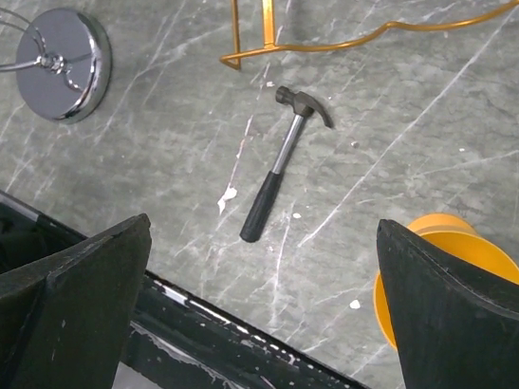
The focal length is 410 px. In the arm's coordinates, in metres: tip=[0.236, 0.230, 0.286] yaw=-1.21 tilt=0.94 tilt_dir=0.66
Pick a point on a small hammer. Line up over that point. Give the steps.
Small hammer: at (304, 104)
Going straight down, the gripper lands at: (376, 195)
Offset right in the image ≈ -0.068 m
Offset up in the image ≈ 0.091 m
Image right, in the arm's axes = (cos(yaw), sin(yaw)) = (cos(-1.21), sin(-1.21)) = (0.353, -0.936)
Image up, in the arm's axes = (-sin(yaw), cos(yaw)) = (0.936, 0.353)
Move = offset right × image right + offset up × image up = -0.068 × (0.353, -0.936) + 0.091 × (0.936, 0.353) = (0.061, 0.096) m
Goal = tip + move = (0.236, 0.230) + (0.061, 0.096) = (0.297, 0.326) m
Length of the move = √(0.061² + 0.096²) = 0.114 m
Lined up before moving (within 0.02 m)? 0.114 ≥ 0.02, so no
